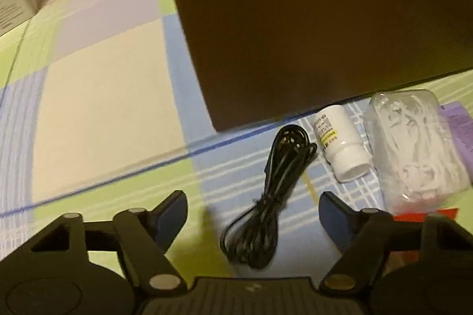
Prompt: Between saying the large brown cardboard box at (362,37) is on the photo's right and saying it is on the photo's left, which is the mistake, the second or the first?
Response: the second

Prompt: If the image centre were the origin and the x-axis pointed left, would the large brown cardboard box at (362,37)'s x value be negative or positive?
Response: negative

